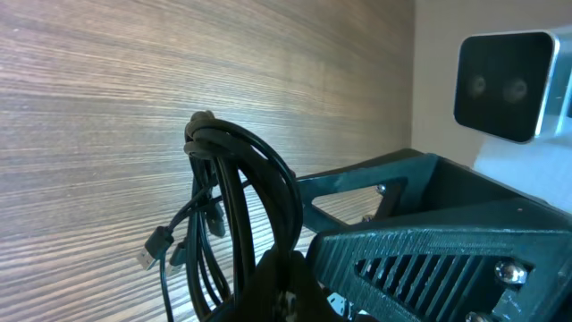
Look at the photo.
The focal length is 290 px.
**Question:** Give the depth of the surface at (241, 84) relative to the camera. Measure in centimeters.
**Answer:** 40.0 cm

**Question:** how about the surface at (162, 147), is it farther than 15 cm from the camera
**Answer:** yes

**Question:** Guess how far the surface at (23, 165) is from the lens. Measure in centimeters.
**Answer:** 23.8 cm

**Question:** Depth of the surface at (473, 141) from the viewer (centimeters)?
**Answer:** 78.0 cm

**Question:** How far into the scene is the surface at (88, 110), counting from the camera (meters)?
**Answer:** 0.269 m

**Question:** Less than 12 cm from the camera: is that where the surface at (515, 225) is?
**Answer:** yes

